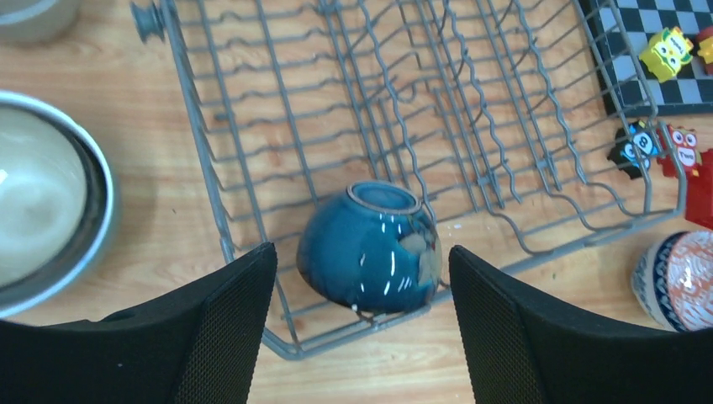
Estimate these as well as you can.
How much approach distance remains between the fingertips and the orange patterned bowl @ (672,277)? 0.106 meters
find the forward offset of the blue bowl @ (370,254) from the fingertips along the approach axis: 0.055 meters
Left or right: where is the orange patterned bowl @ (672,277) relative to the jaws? Right
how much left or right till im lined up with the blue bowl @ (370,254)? Right 0.005 meters
